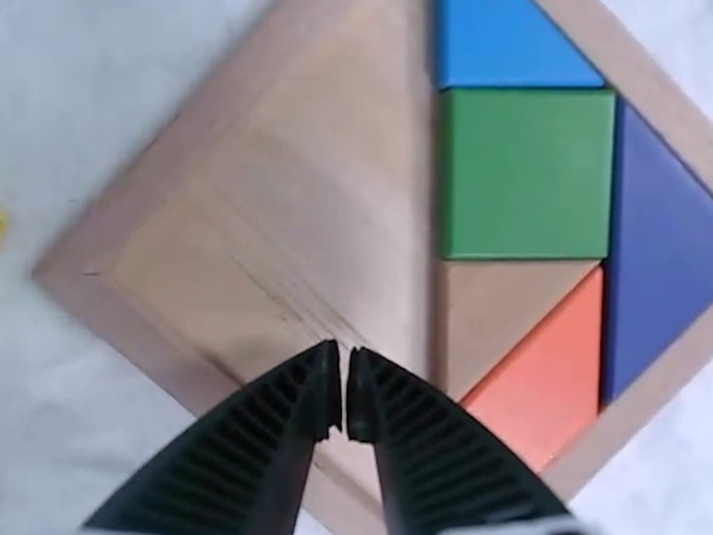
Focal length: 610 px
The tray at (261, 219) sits 5.2 inches from the camera.
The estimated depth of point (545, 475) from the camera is 5.3 inches.
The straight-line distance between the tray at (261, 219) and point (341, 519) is 2.8 inches.
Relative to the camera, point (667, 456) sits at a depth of 5.7 inches.
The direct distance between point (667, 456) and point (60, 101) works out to 6.3 inches.
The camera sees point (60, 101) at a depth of 5.1 inches.
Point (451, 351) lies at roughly 5.2 inches from the camera.
